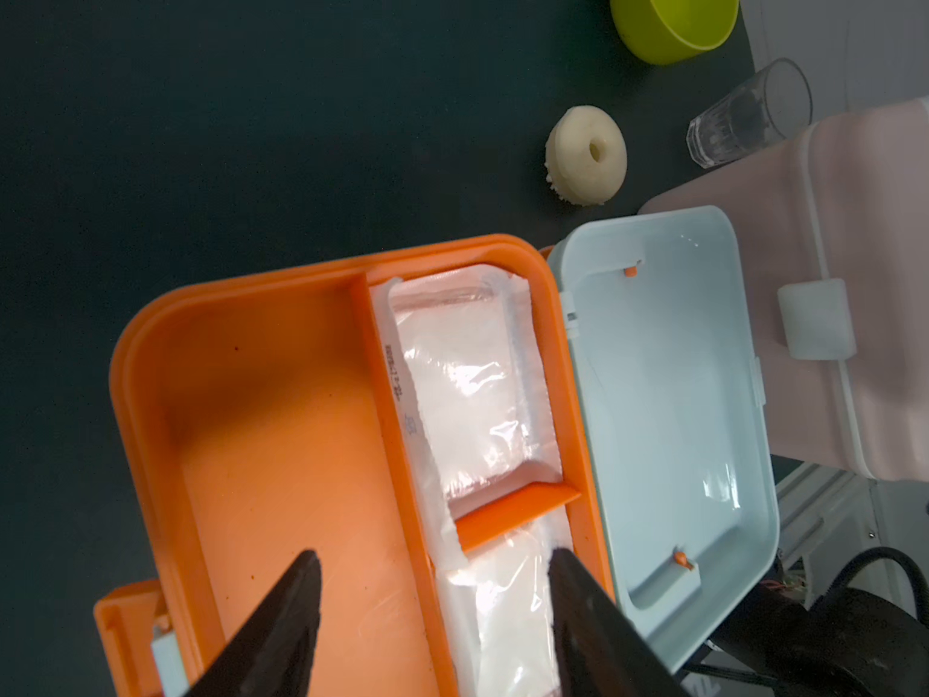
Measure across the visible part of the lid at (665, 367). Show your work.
Real size ~ 22.1 cm
Edges: (635, 217), (717, 625)
Apparent size = sqrt((717 - 635)**2 + (625 - 217)**2) = 416 px
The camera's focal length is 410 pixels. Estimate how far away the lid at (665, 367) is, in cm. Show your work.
Depth = focal length * real size / apparent size = 410 * 22.1 / 416 = 21.8 cm
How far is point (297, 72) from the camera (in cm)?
25.6
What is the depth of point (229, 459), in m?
0.142
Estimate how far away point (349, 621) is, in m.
0.159
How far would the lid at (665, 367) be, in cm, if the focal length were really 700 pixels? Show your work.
Depth = focal length * real size / apparent size = 700 * 22.1 / 416 = 37.2 cm
